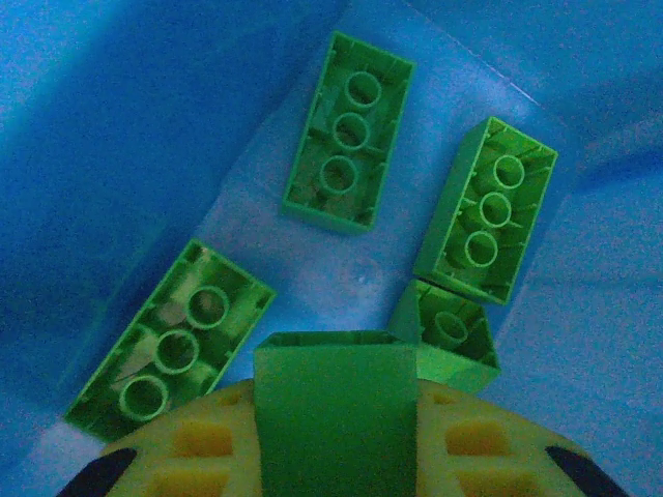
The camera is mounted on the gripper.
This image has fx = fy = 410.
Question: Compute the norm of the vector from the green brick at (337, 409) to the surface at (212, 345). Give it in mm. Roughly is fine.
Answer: approximately 73 mm

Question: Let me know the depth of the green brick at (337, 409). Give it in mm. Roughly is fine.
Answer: approximately 75 mm

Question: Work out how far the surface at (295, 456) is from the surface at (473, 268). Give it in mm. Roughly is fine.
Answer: approximately 109 mm

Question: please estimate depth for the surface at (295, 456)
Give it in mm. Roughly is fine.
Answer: approximately 75 mm

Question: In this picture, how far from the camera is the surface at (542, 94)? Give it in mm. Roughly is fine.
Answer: approximately 173 mm

